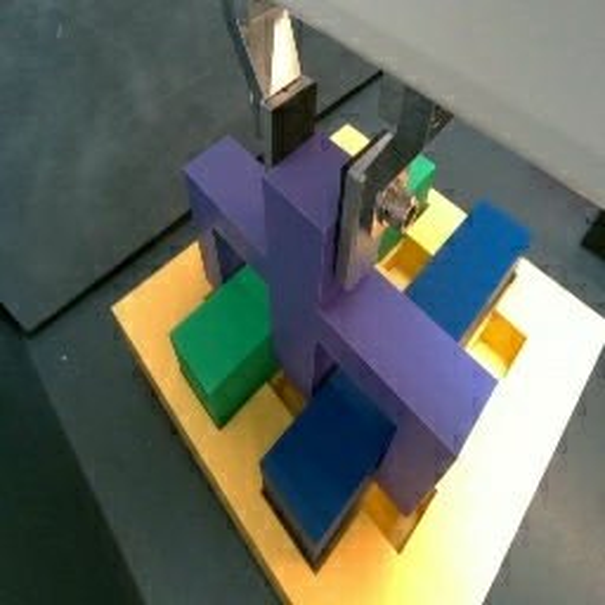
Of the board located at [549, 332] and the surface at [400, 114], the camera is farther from the board located at [549, 332].
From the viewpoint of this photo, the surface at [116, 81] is 311 millimeters away.
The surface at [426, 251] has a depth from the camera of 265 millimeters.
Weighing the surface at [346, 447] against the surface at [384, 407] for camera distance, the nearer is the surface at [384, 407].
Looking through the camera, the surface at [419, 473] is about 148 millimeters away.
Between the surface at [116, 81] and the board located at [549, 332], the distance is 358 millimeters.
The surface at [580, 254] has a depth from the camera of 338 millimeters.
